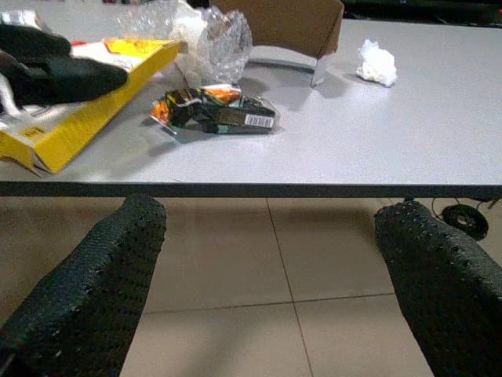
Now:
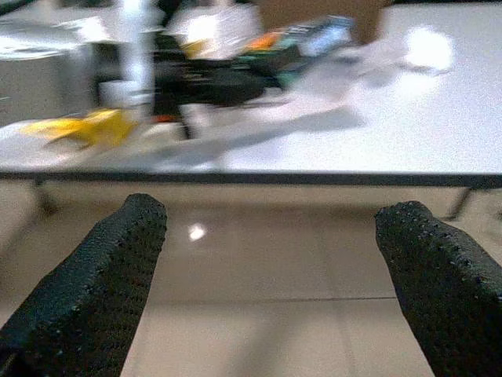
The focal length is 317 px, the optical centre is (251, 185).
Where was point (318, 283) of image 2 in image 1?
[276, 286]
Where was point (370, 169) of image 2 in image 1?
[328, 180]
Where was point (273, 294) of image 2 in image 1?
[231, 299]
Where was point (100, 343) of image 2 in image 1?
on the gripper
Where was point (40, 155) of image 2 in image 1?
out of view
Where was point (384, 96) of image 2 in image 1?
[340, 106]
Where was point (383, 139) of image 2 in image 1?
[340, 150]
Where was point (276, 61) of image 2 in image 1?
moved
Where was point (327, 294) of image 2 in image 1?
[285, 297]
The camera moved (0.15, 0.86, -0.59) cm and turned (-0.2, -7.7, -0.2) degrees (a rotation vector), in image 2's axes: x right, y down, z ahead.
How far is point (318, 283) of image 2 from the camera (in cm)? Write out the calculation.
Same point in image 1: (276, 286)
Lens distortion: small
Corrected for the turn = (276, 286) rotated by (0.2, 7.7, 0.2) degrees = (319, 287)
Disparity in y = 287 − 283 = 4 px, too small to triangulate
Depth ≈ 90.2 cm
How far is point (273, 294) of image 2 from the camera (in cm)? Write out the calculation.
Same point in image 1: (231, 299)
Lens distortion: small
Corrected for the turn = (231, 299) rotated by (0.2, 7.7, 0.2) degrees = (273, 298)
Disparity in y = 298 − 294 = 4 px, too small to triangulate
Depth ≈ 88.1 cm
